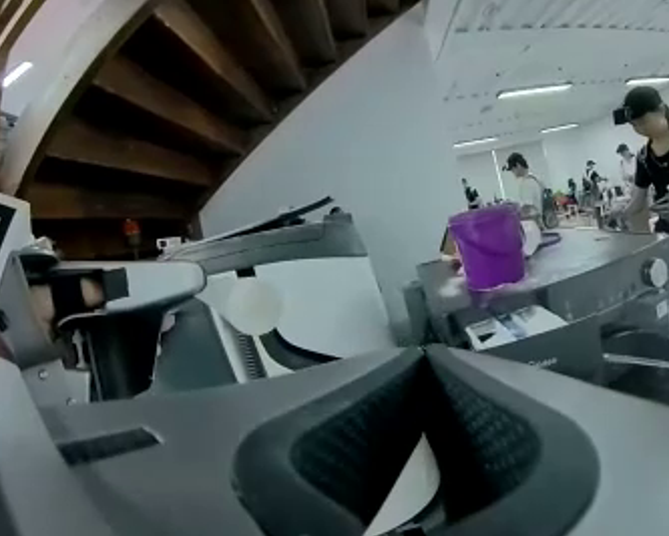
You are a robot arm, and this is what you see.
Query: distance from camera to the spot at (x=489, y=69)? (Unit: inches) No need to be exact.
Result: Around 109 in
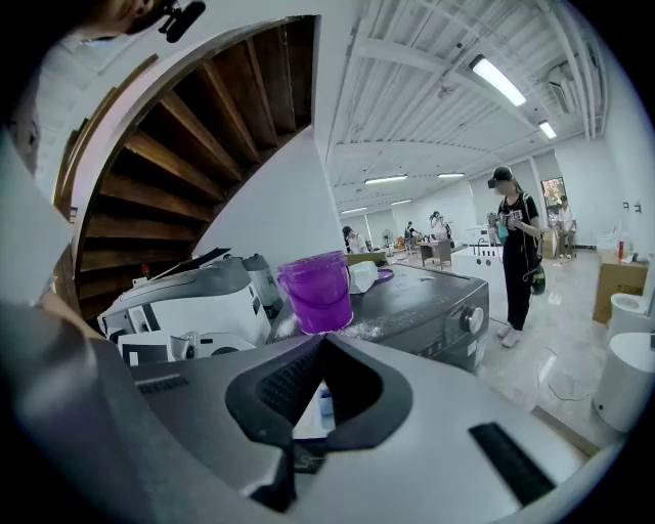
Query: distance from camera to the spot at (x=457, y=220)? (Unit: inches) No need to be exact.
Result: Around 144 in
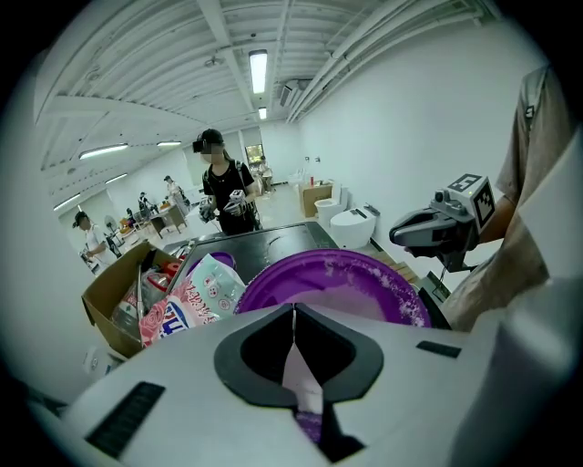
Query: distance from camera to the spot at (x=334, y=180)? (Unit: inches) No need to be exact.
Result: Around 108 in
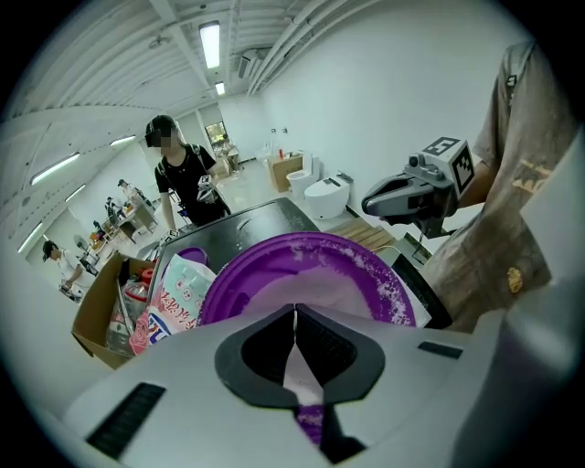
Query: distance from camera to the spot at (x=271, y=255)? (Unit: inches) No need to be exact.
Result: Around 6 in
